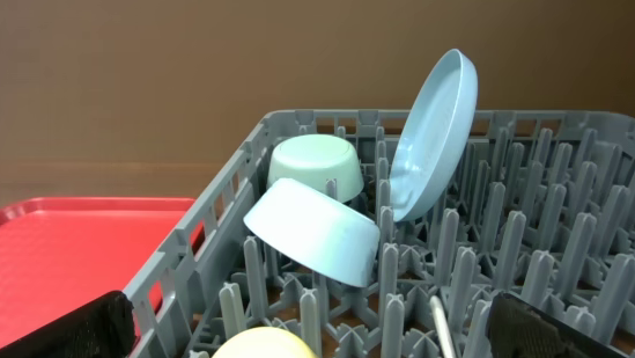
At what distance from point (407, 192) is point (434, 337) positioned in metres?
0.173

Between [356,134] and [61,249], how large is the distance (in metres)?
0.409

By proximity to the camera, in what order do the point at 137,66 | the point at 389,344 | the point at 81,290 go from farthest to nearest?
the point at 137,66
the point at 81,290
the point at 389,344

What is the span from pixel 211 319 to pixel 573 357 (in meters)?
0.305

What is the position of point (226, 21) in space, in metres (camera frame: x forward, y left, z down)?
(0.538, 0.133, -0.229)

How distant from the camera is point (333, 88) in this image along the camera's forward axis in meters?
0.570

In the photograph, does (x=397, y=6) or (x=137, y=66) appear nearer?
(x=397, y=6)

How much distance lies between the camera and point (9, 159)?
674 millimetres

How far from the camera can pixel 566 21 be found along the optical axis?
19.97 inches

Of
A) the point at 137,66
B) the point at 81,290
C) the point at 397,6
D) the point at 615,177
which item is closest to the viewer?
the point at 81,290

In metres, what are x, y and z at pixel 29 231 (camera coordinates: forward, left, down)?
(0.471, 0.370, 0.067)

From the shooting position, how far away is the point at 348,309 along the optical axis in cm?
33.7

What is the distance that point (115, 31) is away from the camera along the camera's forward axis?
0.557 meters

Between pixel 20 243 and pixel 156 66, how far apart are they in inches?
12.04

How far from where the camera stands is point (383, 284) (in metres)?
0.289

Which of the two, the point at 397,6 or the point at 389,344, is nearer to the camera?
the point at 389,344

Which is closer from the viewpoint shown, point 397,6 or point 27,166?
point 397,6

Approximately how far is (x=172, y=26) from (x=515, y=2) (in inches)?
19.00

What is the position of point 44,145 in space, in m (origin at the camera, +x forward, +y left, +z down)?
(0.656, 0.490, -0.060)

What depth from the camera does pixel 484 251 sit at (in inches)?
15.13

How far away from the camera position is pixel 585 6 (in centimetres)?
49.8

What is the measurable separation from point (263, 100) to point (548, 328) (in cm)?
55.0

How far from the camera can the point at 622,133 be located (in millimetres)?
469
